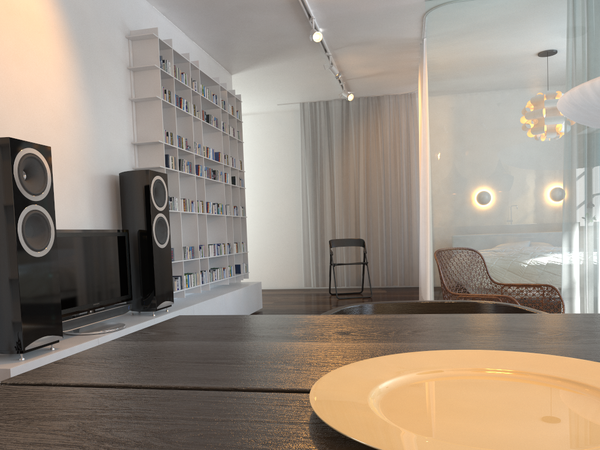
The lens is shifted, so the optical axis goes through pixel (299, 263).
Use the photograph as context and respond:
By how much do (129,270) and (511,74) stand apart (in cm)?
341

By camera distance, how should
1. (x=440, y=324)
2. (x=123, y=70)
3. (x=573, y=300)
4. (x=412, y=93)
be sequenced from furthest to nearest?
(x=412, y=93), (x=573, y=300), (x=123, y=70), (x=440, y=324)

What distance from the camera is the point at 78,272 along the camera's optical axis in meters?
2.95

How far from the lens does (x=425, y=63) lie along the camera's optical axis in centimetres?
523

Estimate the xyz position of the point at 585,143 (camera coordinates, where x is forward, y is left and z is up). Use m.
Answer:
(4.20, -2.31, 0.97)

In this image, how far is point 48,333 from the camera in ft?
8.19

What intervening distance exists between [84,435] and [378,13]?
4863 millimetres

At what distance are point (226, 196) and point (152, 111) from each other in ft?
5.23

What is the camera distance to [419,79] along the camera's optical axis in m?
5.91

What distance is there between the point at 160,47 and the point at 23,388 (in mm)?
3996

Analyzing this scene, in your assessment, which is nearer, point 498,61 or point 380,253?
point 498,61

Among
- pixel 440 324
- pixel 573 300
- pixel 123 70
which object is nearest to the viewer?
pixel 440 324

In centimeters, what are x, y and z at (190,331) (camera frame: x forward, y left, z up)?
(97, 21, -13)

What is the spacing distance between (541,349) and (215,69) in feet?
18.4

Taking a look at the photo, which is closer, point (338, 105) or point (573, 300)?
point (573, 300)

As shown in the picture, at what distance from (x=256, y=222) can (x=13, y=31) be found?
219 inches

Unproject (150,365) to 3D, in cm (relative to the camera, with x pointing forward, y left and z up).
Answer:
(72, 21, -14)

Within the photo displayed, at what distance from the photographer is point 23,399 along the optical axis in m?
0.59

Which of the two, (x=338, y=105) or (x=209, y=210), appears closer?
(x=209, y=210)

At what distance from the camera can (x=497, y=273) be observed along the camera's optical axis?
14.4 feet

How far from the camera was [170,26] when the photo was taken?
4.61 metres

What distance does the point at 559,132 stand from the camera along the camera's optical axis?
4.23m

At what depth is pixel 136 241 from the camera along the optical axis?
354 centimetres
